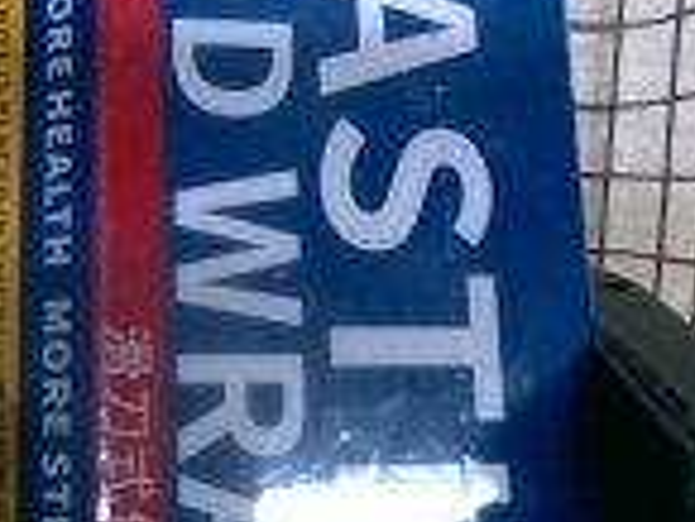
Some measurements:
| plastic wrap box pixel | (299,270) |
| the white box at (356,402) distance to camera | not in view |
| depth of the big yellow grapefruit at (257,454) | no big yellow grapefruit in this image |
